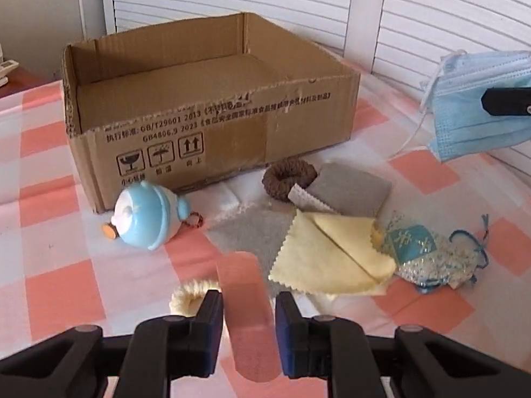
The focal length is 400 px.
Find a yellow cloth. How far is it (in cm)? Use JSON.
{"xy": [328, 252], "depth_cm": 25.9}
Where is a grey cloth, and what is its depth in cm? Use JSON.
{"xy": [351, 191], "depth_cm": 31.0}
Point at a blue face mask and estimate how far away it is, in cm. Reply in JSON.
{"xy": [465, 128], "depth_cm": 25.0}
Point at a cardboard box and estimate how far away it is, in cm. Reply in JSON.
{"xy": [250, 95], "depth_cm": 30.4}
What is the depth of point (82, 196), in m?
0.331
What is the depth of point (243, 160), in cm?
34.3
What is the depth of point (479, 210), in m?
0.324
